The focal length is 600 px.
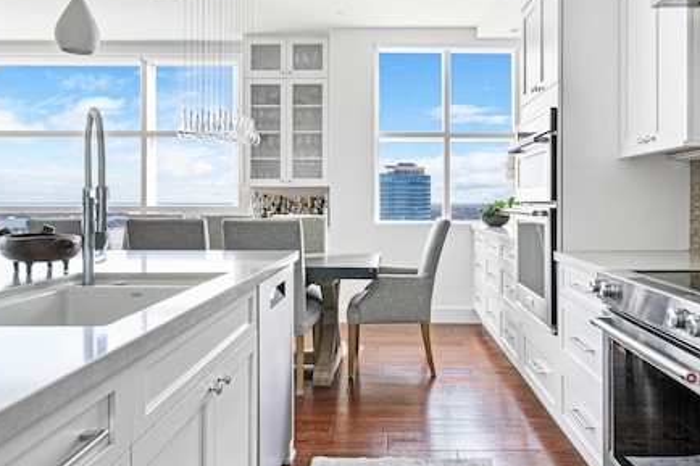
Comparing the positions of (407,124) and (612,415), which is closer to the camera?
(612,415)

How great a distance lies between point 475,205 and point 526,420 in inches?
119

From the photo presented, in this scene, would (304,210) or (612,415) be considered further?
(304,210)

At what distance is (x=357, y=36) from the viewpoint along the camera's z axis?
5565 mm

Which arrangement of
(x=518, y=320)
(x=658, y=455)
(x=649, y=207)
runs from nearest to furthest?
(x=658, y=455), (x=649, y=207), (x=518, y=320)

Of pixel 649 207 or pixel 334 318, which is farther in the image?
pixel 334 318

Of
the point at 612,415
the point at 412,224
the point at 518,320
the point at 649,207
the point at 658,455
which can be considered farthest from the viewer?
the point at 412,224

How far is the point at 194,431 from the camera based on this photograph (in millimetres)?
1320

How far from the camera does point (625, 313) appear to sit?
69.7 inches

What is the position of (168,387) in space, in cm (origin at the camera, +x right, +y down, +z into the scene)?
(-34, 29, 114)

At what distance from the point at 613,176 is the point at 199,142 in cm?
447

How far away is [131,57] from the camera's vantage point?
6.09 meters

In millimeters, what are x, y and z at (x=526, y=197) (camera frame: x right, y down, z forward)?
(972, -196, 3273)

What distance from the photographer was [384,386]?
353cm

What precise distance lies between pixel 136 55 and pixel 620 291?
556 centimetres

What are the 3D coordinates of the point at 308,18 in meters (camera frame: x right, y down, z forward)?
(-0.36, -1.91, 5.30)

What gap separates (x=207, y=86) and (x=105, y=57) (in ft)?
3.58

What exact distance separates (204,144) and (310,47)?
149 centimetres

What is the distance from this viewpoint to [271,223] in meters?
3.23

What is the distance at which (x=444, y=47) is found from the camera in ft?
18.3

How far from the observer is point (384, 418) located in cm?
303

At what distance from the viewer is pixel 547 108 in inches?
116

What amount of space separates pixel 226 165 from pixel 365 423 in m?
3.86
